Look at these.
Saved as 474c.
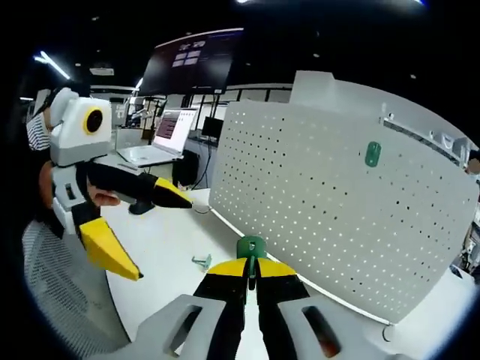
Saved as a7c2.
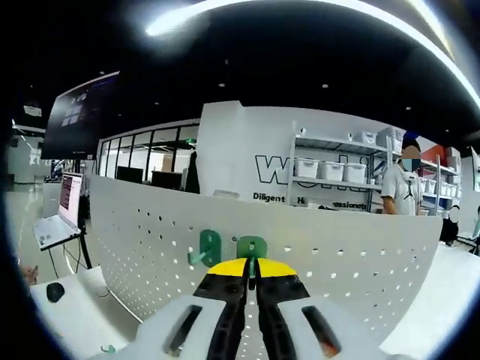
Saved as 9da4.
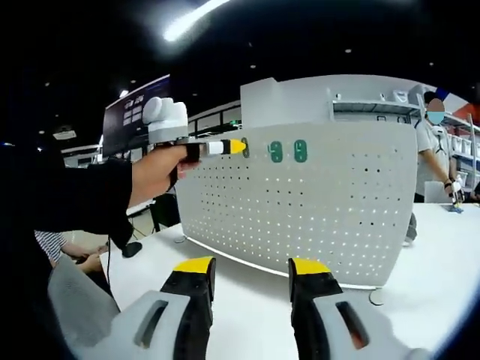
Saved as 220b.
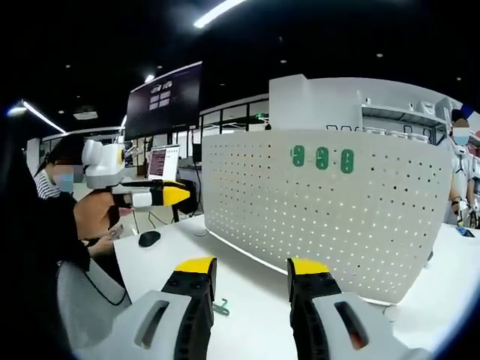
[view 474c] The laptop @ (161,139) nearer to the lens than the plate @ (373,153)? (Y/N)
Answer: N
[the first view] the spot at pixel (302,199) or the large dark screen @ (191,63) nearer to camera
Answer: the spot at pixel (302,199)
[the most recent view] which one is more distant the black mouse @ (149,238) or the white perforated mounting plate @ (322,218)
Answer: the black mouse
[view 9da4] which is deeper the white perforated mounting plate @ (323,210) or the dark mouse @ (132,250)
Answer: the dark mouse
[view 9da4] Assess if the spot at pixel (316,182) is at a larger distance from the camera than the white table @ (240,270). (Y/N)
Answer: N
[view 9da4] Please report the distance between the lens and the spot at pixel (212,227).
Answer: about 48.4 cm
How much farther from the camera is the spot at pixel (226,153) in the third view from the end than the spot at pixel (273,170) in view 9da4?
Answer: 236.6 cm
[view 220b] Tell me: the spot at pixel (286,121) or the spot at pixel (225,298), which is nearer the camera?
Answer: the spot at pixel (225,298)
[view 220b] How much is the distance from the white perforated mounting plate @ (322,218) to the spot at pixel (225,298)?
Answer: about 28.6 cm
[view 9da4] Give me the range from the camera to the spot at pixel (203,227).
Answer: about 51.0 cm
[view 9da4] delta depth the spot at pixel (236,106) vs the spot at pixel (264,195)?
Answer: about 338.6 cm
